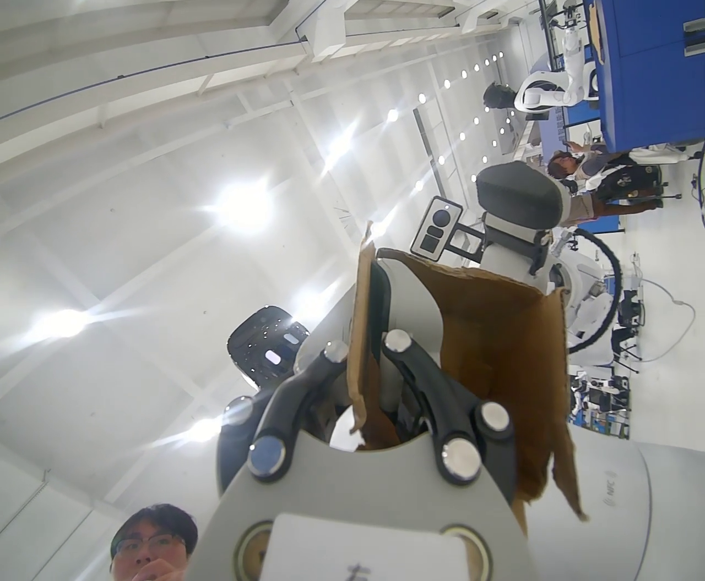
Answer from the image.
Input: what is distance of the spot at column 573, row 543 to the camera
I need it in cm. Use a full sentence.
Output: From the lens, the spot at column 573, row 543 is about 24 centimetres away.
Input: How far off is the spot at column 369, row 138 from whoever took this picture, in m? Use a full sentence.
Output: The z-distance from the camera to the spot at column 369, row 138 is 4.97 metres.
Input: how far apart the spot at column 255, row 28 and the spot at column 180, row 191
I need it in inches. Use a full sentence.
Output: The spot at column 255, row 28 and the spot at column 180, row 191 are 102 inches apart.
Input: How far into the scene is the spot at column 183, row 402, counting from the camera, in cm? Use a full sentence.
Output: The distance from the camera to the spot at column 183, row 402 is 353 centimetres.
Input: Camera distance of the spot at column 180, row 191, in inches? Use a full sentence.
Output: The distance from the camera to the spot at column 180, row 191 is 132 inches.
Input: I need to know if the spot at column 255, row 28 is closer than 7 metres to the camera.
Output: yes
